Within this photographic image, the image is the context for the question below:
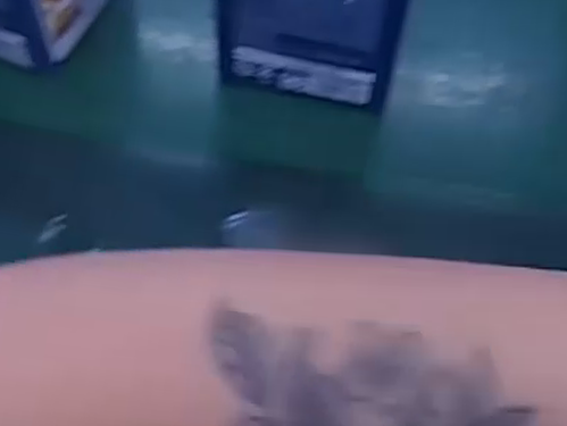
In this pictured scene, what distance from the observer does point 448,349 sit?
5.82 inches

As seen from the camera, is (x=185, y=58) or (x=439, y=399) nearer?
(x=439, y=399)

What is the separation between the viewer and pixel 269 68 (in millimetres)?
366

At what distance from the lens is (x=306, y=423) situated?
145 mm

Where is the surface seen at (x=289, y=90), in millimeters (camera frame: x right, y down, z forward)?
(3, -57, 374)

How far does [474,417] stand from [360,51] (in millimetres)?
222

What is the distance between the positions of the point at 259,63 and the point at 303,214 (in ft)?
0.259

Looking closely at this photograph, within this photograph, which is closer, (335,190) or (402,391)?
(402,391)

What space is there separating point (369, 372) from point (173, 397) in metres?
0.037

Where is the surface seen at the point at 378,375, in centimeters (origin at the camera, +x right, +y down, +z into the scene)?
(1.7, 2.8, 14.6)

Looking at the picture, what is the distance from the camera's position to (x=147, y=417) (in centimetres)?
15.2

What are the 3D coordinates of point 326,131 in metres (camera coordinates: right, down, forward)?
(0.021, -0.039, 0.388)

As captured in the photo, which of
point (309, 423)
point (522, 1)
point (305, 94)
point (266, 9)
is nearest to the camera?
point (309, 423)

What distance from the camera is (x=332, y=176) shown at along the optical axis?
395 millimetres

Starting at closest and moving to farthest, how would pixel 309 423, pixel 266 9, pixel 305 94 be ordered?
pixel 309 423 → pixel 266 9 → pixel 305 94

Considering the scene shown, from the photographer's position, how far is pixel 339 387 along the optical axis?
146mm

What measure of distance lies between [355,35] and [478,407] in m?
0.216

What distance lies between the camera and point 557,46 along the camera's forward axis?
0.422 metres

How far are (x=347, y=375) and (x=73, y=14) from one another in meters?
0.278

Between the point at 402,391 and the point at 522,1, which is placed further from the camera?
the point at 522,1

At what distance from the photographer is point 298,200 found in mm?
397

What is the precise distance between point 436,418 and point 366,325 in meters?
0.020

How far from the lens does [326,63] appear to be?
356 mm
